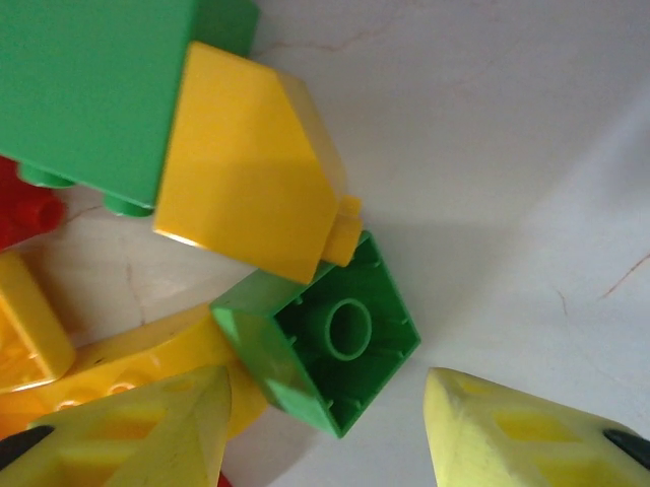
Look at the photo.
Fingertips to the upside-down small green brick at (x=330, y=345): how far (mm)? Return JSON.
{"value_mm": 18}
